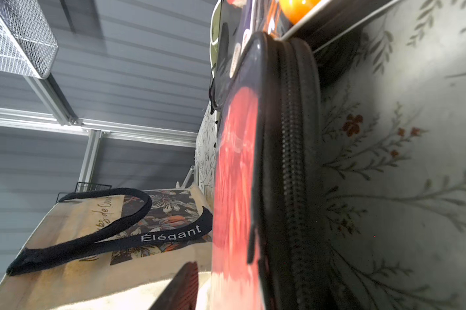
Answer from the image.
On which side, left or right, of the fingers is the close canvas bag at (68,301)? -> Left.
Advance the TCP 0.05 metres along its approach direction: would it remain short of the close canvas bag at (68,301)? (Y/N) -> Y.
